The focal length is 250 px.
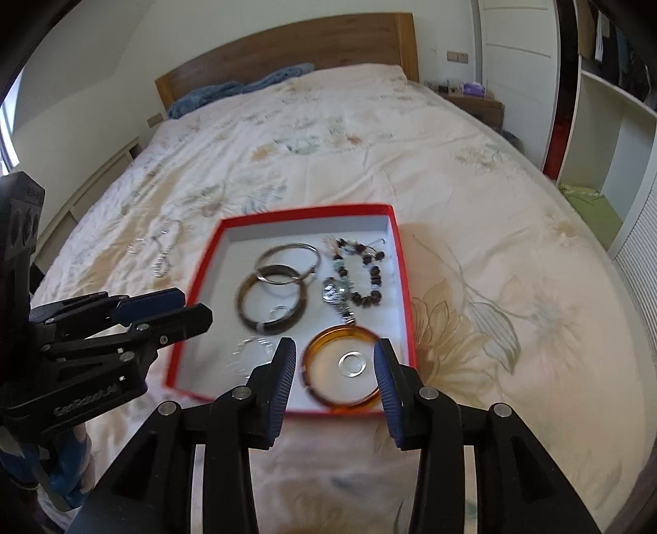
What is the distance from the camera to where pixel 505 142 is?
52.9 cm

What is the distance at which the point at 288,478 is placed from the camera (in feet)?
0.461

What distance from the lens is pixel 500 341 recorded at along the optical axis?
0.572ft

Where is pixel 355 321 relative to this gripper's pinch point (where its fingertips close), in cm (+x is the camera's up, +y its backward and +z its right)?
(-0.1, -9.6, 1.8)

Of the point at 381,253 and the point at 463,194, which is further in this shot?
the point at 463,194

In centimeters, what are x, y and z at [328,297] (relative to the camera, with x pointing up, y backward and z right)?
(-1.7, -24.4, -0.6)

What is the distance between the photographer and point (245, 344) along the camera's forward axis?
22.6 cm

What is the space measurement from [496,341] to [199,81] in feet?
6.855

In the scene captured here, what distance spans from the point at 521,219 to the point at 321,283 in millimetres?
253

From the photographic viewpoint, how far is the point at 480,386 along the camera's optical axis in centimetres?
16.1

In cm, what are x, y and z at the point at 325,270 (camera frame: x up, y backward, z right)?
(1.0, -26.2, -1.0)

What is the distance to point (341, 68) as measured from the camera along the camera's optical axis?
1010 mm

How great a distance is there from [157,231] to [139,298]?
0.353 meters

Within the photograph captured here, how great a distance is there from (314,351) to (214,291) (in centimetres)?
14.1

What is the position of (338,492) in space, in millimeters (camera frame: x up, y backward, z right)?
(-150, -132, 2)

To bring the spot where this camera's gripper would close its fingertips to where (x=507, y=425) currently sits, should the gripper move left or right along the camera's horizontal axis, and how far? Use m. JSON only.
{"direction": "right", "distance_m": 0.053}

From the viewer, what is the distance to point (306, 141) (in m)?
0.499

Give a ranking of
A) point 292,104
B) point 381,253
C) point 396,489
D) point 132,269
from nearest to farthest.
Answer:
point 396,489 → point 381,253 → point 132,269 → point 292,104

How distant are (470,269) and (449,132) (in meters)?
0.395

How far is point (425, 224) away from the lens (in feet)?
0.879

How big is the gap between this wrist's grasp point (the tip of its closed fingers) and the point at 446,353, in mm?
108

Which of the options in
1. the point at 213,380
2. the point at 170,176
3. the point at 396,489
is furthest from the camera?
the point at 170,176

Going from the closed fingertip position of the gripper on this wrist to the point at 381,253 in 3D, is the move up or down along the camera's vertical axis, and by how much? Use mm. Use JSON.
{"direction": "up", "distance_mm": 64}

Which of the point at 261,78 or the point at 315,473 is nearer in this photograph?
the point at 315,473

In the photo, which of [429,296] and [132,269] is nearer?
[429,296]

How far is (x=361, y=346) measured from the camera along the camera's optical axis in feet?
0.693

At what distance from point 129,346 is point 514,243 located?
331 millimetres
